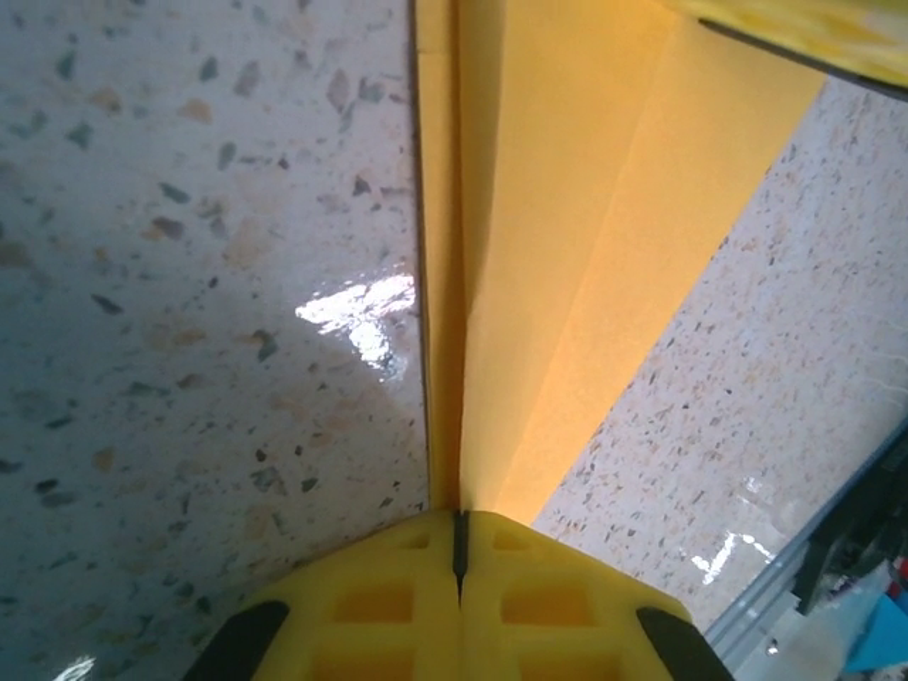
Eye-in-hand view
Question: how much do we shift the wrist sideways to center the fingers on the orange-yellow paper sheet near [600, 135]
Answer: It's 20 millimetres right.

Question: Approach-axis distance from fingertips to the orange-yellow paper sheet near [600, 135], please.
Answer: Approximately 17 millimetres.

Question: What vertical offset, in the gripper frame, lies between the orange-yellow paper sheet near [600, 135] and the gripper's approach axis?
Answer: Approximately 63 millimetres up.

